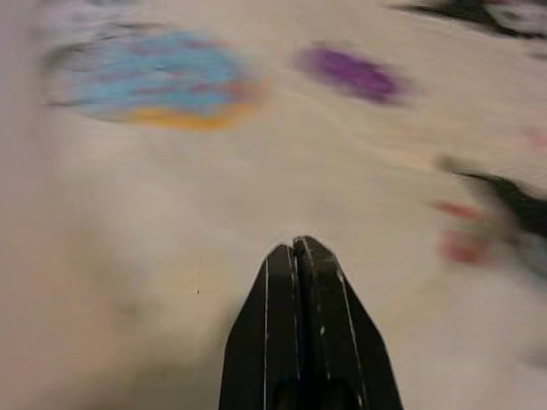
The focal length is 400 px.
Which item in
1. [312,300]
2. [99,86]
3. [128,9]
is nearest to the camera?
[312,300]

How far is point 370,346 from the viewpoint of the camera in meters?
0.07

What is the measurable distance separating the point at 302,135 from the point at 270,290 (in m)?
0.25

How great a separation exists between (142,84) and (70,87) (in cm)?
4.9

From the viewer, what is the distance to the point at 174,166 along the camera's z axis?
0.27 m

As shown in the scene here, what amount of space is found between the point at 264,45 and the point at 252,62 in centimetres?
3.9

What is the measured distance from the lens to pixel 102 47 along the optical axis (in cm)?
31.7

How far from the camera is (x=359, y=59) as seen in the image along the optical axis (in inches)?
16.79

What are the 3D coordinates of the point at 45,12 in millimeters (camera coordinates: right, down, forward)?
(-186, -158, 335)

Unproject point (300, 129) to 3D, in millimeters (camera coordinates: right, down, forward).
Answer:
(21, -59, 327)

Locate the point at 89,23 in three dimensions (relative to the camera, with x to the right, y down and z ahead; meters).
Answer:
(-0.147, -0.146, 0.328)

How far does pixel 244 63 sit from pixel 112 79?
0.12m

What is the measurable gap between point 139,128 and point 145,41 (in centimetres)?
10.1

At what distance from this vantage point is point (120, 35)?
329 mm

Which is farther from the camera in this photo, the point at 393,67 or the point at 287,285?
the point at 393,67

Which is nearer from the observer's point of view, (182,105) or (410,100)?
(182,105)

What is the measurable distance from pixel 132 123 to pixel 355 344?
24.7 cm

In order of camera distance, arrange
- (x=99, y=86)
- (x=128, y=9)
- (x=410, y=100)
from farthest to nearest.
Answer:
(x=410, y=100)
(x=128, y=9)
(x=99, y=86)

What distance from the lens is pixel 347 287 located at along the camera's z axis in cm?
8.1

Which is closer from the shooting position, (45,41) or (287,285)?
(287,285)

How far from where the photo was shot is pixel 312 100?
358 mm

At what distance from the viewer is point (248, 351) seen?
72 millimetres

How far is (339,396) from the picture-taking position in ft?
0.22
